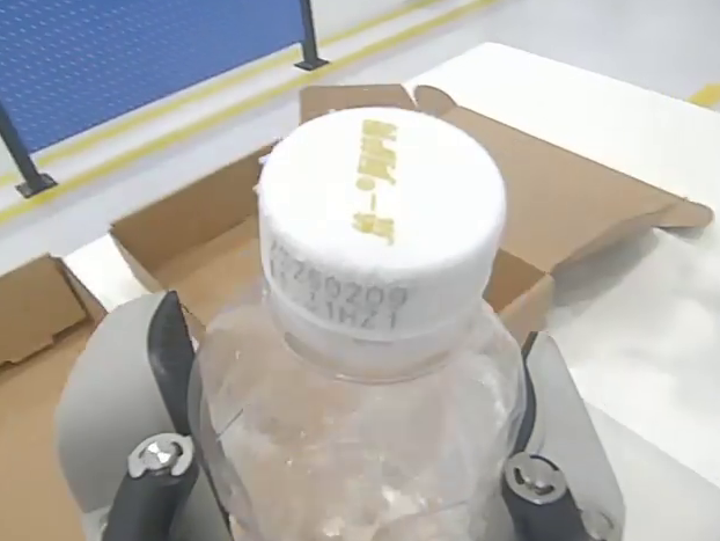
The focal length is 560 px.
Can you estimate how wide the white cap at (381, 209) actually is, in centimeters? approximately 3.4 cm
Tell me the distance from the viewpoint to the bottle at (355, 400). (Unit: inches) approximately 3.6 in
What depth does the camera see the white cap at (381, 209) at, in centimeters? approximately 7.6 cm
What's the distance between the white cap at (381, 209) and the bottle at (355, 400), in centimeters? approximately 3.2 cm
